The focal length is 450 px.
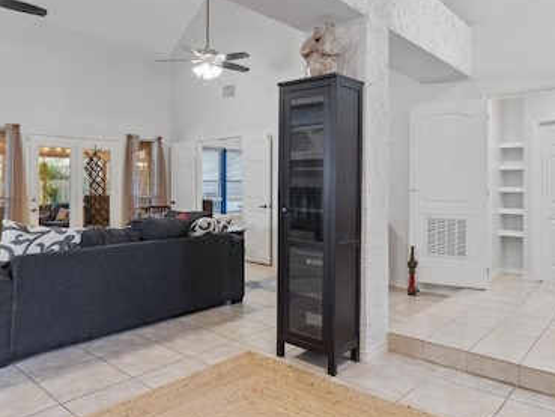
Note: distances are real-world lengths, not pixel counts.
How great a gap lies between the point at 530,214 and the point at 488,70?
2.00 metres

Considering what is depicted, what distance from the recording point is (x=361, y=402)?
2.82m

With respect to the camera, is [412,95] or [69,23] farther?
[69,23]

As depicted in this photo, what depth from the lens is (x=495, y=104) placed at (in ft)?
18.7

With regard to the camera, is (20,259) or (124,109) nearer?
(20,259)

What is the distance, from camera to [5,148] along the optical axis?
6783 mm

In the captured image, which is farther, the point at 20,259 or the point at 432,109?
the point at 432,109

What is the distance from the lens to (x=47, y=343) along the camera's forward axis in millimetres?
3465

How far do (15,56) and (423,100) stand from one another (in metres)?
6.00

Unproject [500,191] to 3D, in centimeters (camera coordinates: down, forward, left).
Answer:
(-23, 604, -290)

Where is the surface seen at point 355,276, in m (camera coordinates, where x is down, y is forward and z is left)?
(0.50, 3.46, -0.58)

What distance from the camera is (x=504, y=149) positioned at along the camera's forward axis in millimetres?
6133

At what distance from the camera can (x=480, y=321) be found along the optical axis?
13.3ft

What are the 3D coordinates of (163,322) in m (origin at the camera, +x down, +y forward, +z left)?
(1.06, 4.29, 1.07)

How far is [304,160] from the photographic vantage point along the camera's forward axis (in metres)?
3.39

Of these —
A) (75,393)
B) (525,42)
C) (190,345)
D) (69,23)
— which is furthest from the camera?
(69,23)

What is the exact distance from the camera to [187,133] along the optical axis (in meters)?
8.60

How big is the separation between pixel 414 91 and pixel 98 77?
5381 mm

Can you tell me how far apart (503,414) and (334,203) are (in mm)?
1573

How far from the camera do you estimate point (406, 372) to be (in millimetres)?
3311

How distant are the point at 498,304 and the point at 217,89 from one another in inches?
222

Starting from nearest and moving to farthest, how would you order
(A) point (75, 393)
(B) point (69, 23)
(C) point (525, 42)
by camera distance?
(A) point (75, 393)
(C) point (525, 42)
(B) point (69, 23)

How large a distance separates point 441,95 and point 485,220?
5.04ft
